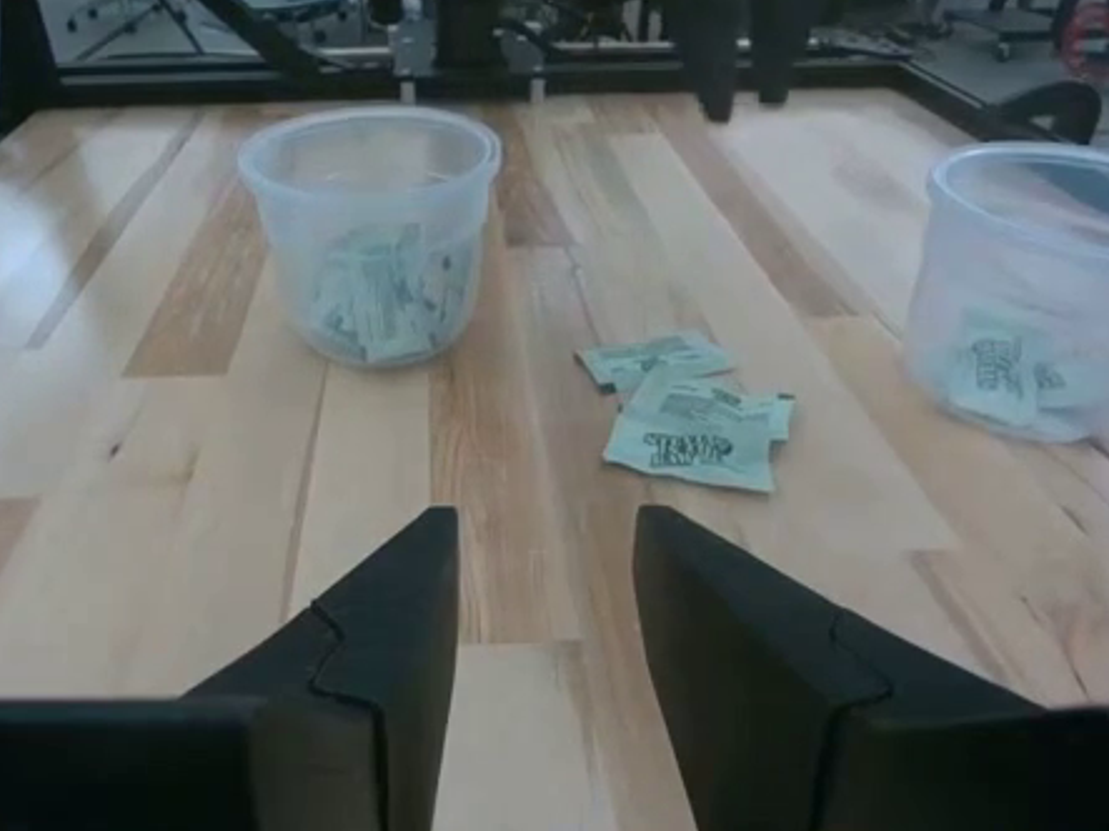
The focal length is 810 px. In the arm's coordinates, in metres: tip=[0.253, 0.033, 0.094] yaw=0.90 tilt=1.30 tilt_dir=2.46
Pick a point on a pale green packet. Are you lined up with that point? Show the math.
Pale green packet: pixel (682, 351)
Where the gripper would land if lowered straight down: below the image
Error right in the image ≈ 0.085 m
Error up in the image ≈ 0.228 m
Image right, in the arm's axes = (cos(yaw), sin(yaw)) = (cos(0.90), sin(0.90)) = (0.622, 0.783)
Image up, in the arm's axes = (-sin(yaw), cos(yaw)) = (-0.783, 0.622)
Move = error right × image right + error up × image up = 0.085 × (0.622, 0.783) + 0.228 × (-0.783, 0.622) = (-0.126, 0.208) m
Target = tip + move = (0.253, 0.033) + (-0.126, 0.208) = (0.127, 0.241) m
Distance to move = √((-0.126)² + 0.208²) = 0.243 m
Lined up (within 0.02 m)? 0.243 ≥ 0.02, so no
